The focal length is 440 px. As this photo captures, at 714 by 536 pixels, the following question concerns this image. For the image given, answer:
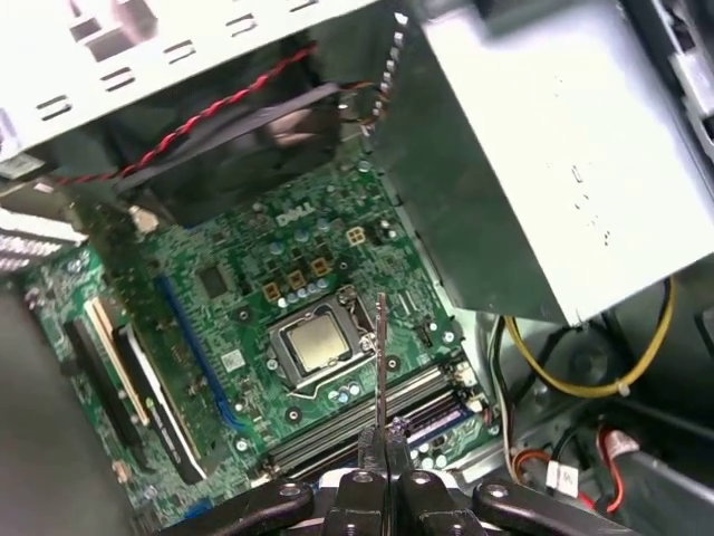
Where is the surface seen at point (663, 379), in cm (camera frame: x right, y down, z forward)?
(20.3, 6.9, 28.9)

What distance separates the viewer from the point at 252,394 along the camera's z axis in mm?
297

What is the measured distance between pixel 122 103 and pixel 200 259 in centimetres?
16.4

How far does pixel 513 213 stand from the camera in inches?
6.68

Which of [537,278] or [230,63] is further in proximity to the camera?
[537,278]

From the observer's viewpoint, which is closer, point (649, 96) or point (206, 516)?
point (206, 516)

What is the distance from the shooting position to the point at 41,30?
0.461 feet

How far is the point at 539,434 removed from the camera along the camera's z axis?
1.043 feet

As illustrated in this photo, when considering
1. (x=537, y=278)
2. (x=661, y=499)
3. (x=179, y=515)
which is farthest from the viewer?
(x=179, y=515)

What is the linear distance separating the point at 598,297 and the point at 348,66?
0.158m

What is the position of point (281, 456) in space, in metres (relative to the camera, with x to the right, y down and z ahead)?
(-0.049, 0.122, 0.295)

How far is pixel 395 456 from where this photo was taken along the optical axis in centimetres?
13.0

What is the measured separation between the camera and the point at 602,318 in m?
0.330

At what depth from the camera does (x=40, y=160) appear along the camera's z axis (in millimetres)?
151

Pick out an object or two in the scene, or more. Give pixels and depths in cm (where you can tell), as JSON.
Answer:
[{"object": "processor socket", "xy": [318, 346], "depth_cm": 29.6}, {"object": "ram", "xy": [379, 359]}]

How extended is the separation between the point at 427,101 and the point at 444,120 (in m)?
0.014

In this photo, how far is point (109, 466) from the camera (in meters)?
0.289

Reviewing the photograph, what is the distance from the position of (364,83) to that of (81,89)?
0.423 ft
